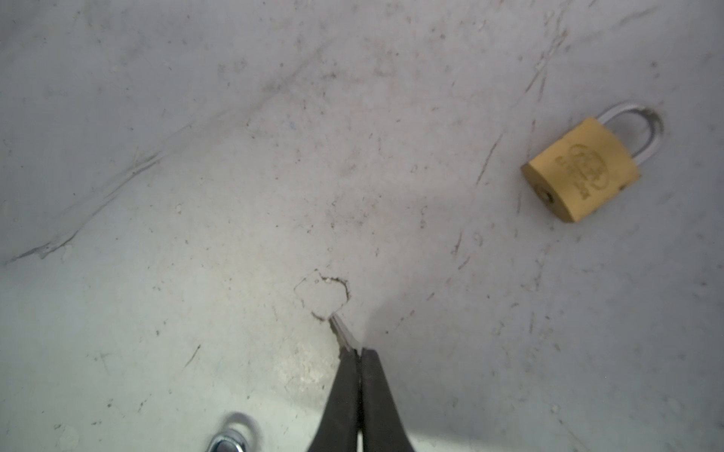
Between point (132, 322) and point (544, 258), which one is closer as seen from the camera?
point (544, 258)

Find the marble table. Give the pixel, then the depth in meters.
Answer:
(196, 196), 0.125 meters

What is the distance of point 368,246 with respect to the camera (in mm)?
107

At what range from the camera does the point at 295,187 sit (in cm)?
11.4

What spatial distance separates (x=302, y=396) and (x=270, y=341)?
2.6 cm

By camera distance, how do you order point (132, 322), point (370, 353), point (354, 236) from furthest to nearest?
point (132, 322) → point (354, 236) → point (370, 353)

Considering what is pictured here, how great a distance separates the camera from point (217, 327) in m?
0.120

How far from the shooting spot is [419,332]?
0.335ft

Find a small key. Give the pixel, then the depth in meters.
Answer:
(341, 332), 0.108 meters

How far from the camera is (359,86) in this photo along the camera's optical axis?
0.110m

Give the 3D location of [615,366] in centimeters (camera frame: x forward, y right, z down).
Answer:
(8.9, 9.0, 4.8)

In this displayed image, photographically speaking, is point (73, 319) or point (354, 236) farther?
point (73, 319)

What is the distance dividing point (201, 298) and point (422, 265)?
0.345ft

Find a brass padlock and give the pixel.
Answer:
(580, 172)

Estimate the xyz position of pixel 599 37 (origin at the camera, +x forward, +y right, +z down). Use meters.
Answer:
(0.093, 0.089, -0.062)

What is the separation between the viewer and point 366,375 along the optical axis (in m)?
0.078

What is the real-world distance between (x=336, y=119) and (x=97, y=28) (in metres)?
0.150

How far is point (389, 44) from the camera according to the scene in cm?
10.8

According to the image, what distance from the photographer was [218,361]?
12.0 centimetres

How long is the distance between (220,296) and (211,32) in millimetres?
121
